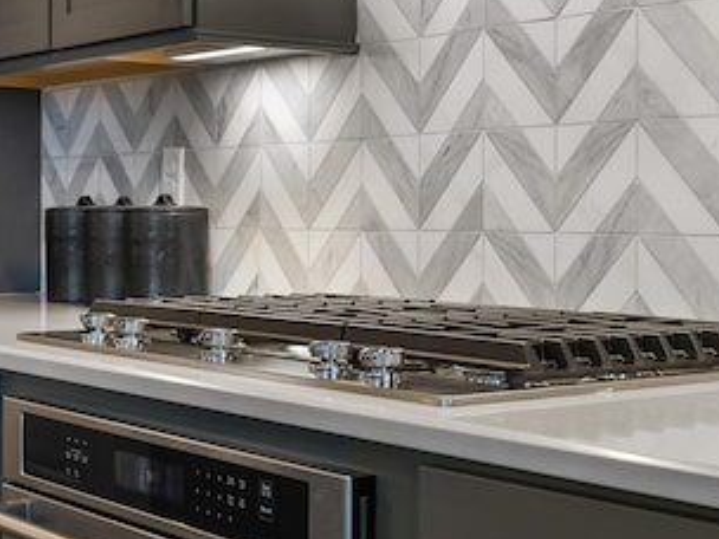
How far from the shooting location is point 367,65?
245 centimetres

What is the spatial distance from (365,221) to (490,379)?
3.26ft

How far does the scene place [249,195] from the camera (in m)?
2.75

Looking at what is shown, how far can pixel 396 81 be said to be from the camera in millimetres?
2395

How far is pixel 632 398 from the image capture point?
1.48 meters

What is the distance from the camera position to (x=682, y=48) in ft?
6.31

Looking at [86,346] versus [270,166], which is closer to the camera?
[86,346]

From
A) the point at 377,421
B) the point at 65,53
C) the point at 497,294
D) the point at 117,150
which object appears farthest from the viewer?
the point at 117,150

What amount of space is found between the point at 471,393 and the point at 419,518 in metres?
0.13

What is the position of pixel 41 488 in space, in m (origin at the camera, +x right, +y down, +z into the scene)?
(-0.41, 0.28, 1.95)

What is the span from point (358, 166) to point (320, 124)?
13cm

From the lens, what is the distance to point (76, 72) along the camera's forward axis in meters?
3.06

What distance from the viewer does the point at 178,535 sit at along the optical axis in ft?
5.46

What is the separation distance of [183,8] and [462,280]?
1.97ft

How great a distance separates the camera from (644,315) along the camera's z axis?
78.0 inches

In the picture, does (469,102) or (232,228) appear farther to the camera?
(232,228)

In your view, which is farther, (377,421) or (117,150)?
(117,150)

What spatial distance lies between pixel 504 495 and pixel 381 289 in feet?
3.94

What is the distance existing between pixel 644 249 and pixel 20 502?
897mm

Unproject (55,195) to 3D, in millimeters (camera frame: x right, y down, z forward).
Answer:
(-687, -169, 3379)

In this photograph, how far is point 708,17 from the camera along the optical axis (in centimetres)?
189

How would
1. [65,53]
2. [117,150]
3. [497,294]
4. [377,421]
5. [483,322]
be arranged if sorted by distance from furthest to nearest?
[117,150] > [65,53] > [497,294] > [483,322] > [377,421]

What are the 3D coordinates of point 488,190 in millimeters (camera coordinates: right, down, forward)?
(194, -119, 2227)
